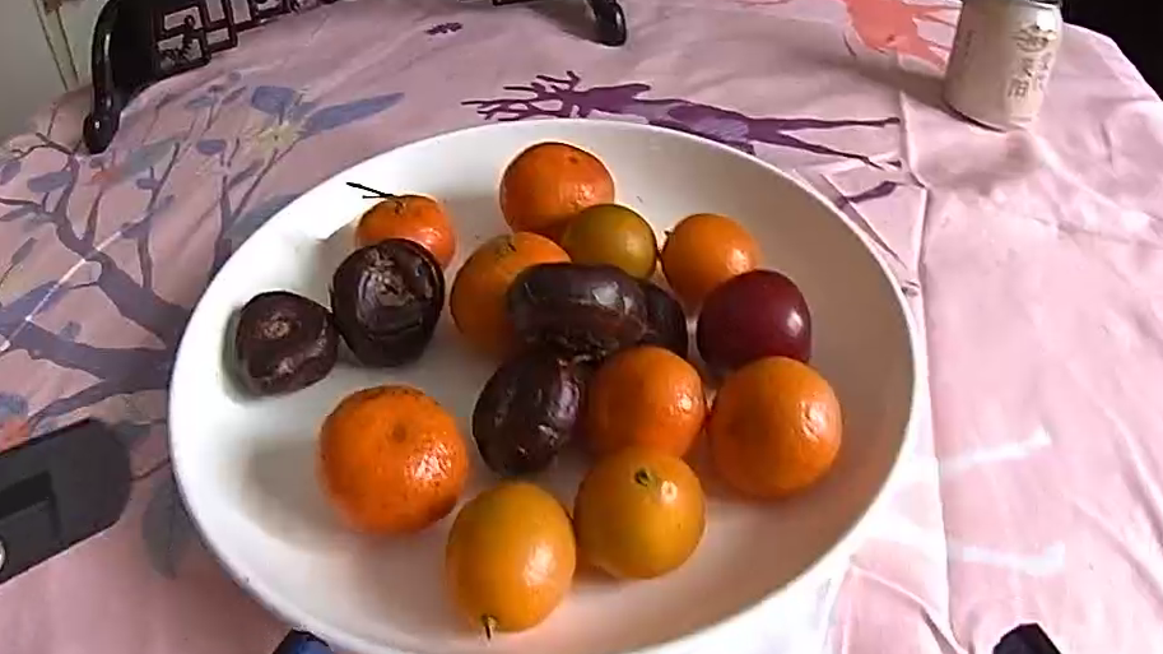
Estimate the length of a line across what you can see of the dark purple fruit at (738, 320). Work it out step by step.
Physical size ≈ 3.7 cm
Edges: (696, 327), (807, 311)
Size in pixels = sqrt((807 - 696)^2 + (327 - 311)^2) = 112 px
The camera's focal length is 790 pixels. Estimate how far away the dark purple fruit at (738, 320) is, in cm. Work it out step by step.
Distance = focal length * physical size / size in pixels = 790 * 3.7 / 112 = 26.1 cm
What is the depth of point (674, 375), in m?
0.228
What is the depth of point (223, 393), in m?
0.240
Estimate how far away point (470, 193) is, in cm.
32.8
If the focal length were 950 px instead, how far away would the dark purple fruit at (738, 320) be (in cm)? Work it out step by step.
Distance = focal length * physical size / size in pixels = 950 * 3.7 / 112 = 31.4 cm
